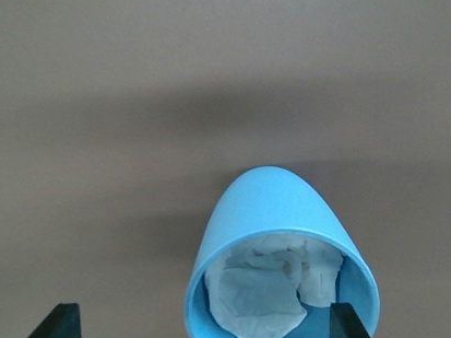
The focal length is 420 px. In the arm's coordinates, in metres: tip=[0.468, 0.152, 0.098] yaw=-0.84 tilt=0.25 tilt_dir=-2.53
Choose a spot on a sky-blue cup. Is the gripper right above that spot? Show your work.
Sky-blue cup: pixel (269, 199)
Where the gripper would land: (212, 258)
Error right in the picture ≈ 0.027 m
Error up in the picture ≈ 0.027 m
Picture right, in the arm's axes = (cos(yaw), sin(yaw)) = (cos(-0.84), sin(-0.84)) = (0.667, -0.745)
Picture up, in the arm's axes = (-sin(yaw), cos(yaw)) = (0.745, 0.667)
Move = error right × picture right + error up × picture up = 0.027 × (0.667, -0.745) + 0.027 × (0.745, 0.667) = (0.038, -0.002) m
Target = tip + move = (0.468, 0.152) + (0.038, -0.002) = (0.506, 0.150) m
Distance to move = √(0.038² + (-0.002)²) = 0.038 m
Lined up (within 0.02 m)? 0.038 ≥ 0.02, so no
